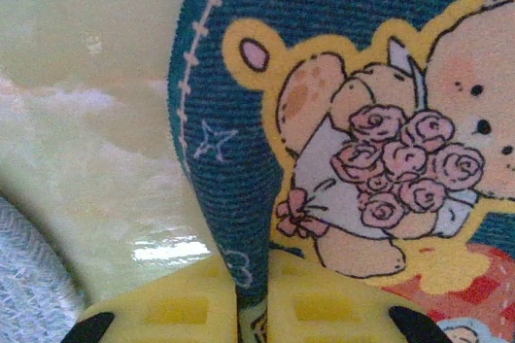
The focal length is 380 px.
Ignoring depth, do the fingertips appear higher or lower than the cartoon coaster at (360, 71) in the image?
lower
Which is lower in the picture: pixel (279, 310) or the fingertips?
pixel (279, 310)
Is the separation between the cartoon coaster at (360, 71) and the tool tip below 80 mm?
yes
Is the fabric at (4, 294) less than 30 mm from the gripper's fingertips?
no
